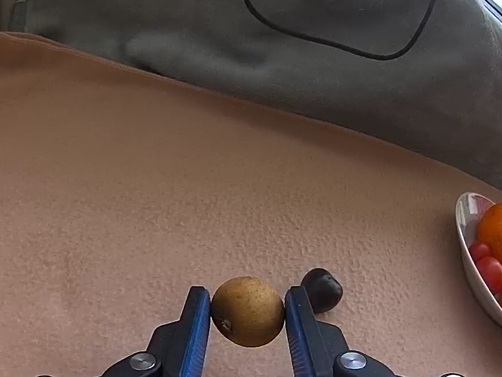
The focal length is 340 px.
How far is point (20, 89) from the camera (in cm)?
20.9
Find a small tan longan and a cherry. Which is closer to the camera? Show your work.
Small tan longan: pixel (247, 310), depth ~ 10.9 cm
Cherry: pixel (324, 288), depth ~ 17.7 cm
Compare the depths: 10.9 < 17.7
Answer: small tan longan
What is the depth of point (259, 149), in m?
0.262
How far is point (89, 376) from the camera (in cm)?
12.0
